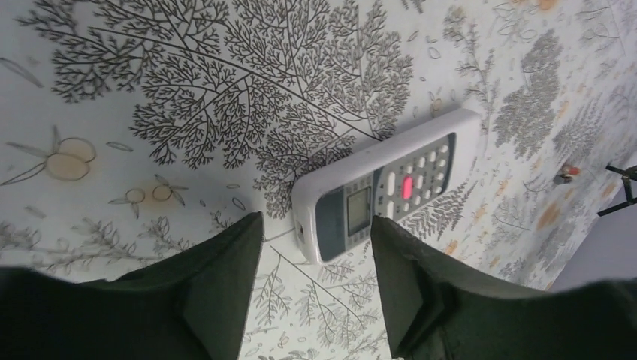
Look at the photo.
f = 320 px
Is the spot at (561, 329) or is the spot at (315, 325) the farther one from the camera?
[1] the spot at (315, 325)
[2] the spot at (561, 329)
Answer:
1
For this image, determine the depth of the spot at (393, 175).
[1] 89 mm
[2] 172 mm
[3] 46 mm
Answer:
2
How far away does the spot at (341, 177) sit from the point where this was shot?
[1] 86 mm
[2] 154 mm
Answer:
2
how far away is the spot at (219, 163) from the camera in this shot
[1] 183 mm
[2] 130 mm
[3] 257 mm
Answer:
2
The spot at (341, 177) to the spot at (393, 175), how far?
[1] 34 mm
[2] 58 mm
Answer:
1
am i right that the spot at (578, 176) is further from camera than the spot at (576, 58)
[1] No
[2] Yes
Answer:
2
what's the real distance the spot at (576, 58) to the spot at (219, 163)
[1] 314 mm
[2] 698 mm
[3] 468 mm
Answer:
1
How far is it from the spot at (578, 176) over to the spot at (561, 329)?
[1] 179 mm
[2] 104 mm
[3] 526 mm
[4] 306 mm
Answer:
3
